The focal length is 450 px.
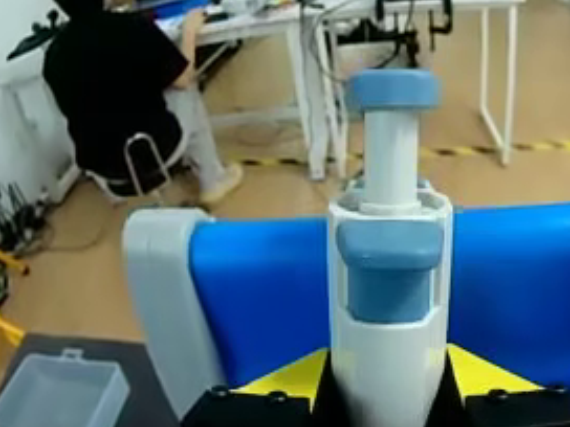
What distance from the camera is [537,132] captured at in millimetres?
1857

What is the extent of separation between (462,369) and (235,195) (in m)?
1.912

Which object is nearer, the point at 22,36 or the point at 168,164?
the point at 168,164

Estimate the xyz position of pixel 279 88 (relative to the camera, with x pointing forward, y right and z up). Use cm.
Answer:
(280.8, -5.0, 79.9)

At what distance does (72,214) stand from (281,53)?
2.020m

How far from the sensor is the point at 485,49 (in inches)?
71.85

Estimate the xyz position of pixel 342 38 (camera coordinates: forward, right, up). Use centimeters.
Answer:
(300.1, 38.0, 125.2)

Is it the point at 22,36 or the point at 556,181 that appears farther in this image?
the point at 22,36

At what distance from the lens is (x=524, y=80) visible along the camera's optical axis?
89.64 inches

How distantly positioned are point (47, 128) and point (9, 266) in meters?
0.887

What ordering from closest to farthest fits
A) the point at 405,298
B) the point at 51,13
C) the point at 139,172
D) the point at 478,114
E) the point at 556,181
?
1. the point at 405,298
2. the point at 139,172
3. the point at 556,181
4. the point at 51,13
5. the point at 478,114

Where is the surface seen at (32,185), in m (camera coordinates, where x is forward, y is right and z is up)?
(2.352, -1.528, 0.137)

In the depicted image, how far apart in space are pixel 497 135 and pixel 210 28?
133.0 cm

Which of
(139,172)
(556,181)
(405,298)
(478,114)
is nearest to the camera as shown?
(405,298)

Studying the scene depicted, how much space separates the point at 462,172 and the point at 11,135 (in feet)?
7.870

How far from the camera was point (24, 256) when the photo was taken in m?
1.992

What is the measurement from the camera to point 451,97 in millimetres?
2275

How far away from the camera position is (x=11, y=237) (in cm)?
204.8

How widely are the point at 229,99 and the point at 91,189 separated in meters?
1.069

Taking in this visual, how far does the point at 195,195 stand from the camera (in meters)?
2.033

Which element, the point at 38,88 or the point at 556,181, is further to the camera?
the point at 38,88

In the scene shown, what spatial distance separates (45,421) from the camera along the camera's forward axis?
0.368m

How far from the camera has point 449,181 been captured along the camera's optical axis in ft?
5.688
